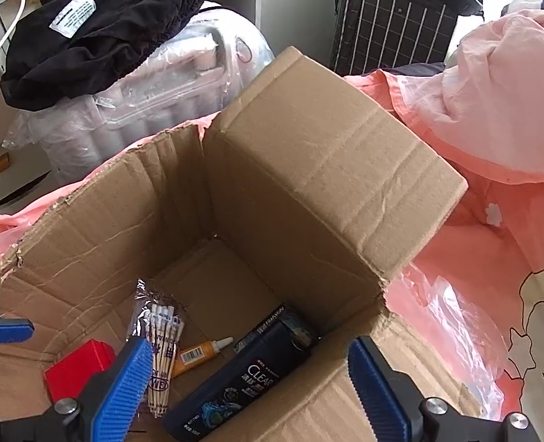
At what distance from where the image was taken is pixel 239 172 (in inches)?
7.96

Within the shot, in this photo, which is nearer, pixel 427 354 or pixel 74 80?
pixel 427 354

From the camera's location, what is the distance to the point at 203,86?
0.392 meters

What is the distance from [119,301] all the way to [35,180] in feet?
1.547

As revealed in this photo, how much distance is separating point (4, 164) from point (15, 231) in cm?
35.8

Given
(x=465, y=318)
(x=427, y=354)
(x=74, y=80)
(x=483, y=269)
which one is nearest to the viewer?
(x=427, y=354)

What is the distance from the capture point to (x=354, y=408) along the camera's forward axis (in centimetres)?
12.2

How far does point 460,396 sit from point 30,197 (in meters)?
0.768

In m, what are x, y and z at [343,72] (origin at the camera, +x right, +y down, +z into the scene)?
(0.203, -0.420, 0.803)

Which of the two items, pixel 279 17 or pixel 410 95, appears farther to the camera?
pixel 279 17

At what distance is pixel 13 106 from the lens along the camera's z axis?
25.9cm

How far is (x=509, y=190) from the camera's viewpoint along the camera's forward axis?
305mm

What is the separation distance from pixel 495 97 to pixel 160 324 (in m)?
0.404

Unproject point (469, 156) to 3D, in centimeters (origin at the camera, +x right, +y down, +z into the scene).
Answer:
(21.8, -7.7, 29.7)

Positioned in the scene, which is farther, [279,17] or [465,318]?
[279,17]

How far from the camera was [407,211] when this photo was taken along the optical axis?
0.160 m

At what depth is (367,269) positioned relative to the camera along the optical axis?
16.0 cm

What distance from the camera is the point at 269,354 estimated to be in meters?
0.218

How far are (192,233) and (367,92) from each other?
1.129ft

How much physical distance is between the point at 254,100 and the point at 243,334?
20.1cm

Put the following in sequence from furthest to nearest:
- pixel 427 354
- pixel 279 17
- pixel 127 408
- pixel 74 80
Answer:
1. pixel 279 17
2. pixel 74 80
3. pixel 427 354
4. pixel 127 408

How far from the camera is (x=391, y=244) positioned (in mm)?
158

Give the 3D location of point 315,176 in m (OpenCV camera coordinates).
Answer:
(0.024, -0.025, 0.172)
